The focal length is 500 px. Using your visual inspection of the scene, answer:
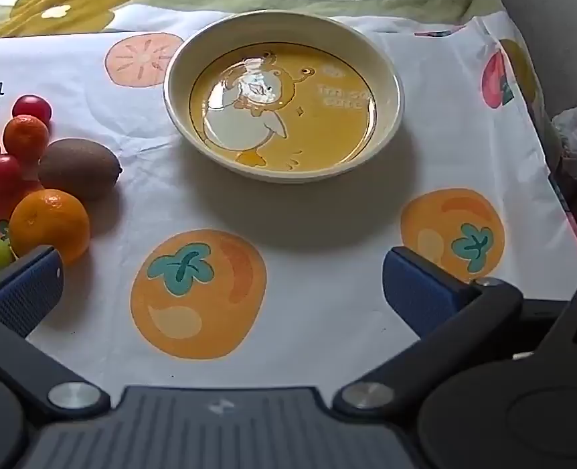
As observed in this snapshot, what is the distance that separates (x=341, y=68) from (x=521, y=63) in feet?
1.521

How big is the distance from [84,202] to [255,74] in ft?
0.635

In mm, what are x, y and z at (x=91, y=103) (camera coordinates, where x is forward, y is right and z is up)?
(413, -177, 115)

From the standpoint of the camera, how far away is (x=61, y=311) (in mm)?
318

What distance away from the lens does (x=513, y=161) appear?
0.386m

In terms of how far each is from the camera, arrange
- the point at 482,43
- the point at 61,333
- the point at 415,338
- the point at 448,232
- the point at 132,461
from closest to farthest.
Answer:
1. the point at 132,461
2. the point at 61,333
3. the point at 415,338
4. the point at 448,232
5. the point at 482,43

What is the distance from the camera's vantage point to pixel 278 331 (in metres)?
0.328

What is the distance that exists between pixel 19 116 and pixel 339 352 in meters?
0.308

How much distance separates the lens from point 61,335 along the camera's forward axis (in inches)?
12.16

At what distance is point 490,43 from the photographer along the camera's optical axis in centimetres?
46.1

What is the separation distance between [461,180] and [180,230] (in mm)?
232

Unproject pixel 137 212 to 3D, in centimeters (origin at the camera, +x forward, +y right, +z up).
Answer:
(36.3, -11.3, 1.5)

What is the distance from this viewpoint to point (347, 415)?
63 millimetres

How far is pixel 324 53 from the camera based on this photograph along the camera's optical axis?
0.456 metres

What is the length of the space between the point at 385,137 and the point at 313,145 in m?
0.060

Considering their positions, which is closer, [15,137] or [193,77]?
[15,137]

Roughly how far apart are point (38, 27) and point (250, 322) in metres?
0.681

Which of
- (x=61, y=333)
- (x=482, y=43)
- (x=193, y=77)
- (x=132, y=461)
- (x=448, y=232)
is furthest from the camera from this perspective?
(x=482, y=43)

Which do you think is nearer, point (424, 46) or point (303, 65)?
point (303, 65)

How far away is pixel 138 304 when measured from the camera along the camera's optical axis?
327 mm

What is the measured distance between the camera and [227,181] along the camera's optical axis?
1.259 ft

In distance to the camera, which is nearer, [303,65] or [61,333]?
[61,333]

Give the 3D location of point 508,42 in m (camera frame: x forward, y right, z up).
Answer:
(0.739, 0.381, 0.300)
